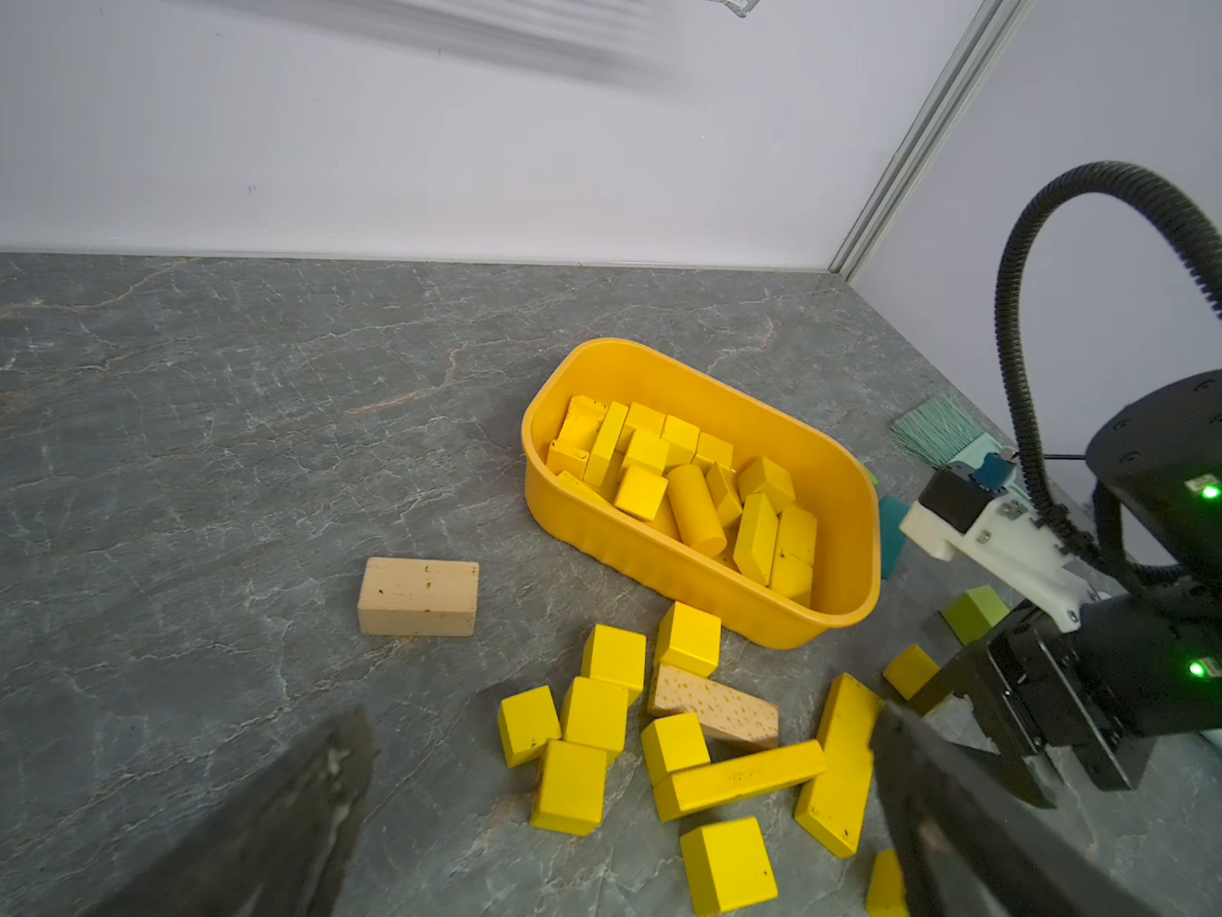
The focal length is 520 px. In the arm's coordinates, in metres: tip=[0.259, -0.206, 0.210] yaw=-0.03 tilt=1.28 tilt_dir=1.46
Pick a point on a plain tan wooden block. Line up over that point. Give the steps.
Plain tan wooden block: at (419, 597)
Where the gripper would land: (485, 901)
Offset right in the picture ~ -0.057 m
Offset up in the picture ~ 0.112 m
Picture right, in the arm's axes = (cos(yaw), sin(yaw)) = (cos(-0.03), sin(-0.03)) = (1.000, -0.030)
Picture up, in the arm's axes = (-sin(yaw), cos(yaw)) = (0.030, 1.000)
Move = offset right * picture right + offset up * picture up = -0.057 * (1.000, -0.030) + 0.112 * (0.030, 1.000) = (-0.054, 0.114) m
Goal = tip + move = (0.259, -0.206) + (-0.054, 0.114) = (0.205, -0.092) m
Length of the move = sqrt((-0.054)**2 + 0.114**2) = 0.126 m
Lined up before moving (within 0.02 m)? 0.126 >= 0.02, so no
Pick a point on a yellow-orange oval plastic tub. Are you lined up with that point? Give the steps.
Yellow-orange oval plastic tub: at (612, 371)
Where the gripper would land: (485, 901)
Offset right in the picture ~ 0.044 m
Offset up in the picture ~ 0.309 m
Picture right, in the arm's axes = (cos(yaw), sin(yaw)) = (cos(-0.03), sin(-0.03)) = (1.000, -0.030)
Picture up, in the arm's axes = (-sin(yaw), cos(yaw)) = (0.030, 1.000)
Move = offset right * picture right + offset up * picture up = 0.044 * (1.000, -0.030) + 0.309 * (0.030, 1.000) = (0.053, 0.308) m
Goal = tip + move = (0.259, -0.206) + (0.053, 0.308) = (0.312, 0.102) m
Length of the move = sqrt(0.053**2 + 0.308**2) = 0.313 m
Lined up (within 0.02 m)? 0.313 >= 0.02, so no
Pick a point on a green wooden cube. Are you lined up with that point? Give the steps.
Green wooden cube: at (974, 613)
Where the gripper would land: (485, 901)
Offset right in the picture ~ 0.330 m
Offset up in the picture ~ 0.164 m
Picture right, in the arm's axes = (cos(yaw), sin(yaw)) = (cos(-0.03), sin(-0.03)) = (1.000, -0.030)
Picture up, in the arm's axes = (-sin(yaw), cos(yaw)) = (0.030, 1.000)
Move = offset right * picture right + offset up * picture up = 0.330 * (1.000, -0.030) + 0.164 * (0.030, 1.000) = (0.335, 0.154) m
Goal = tip + move = (0.259, -0.206) + (0.335, 0.154) = (0.594, -0.052) m
Length of the move = sqrt(0.335**2 + 0.154**2) = 0.369 m
Lined up (within 0.02 m)? 0.369 >= 0.02, so no
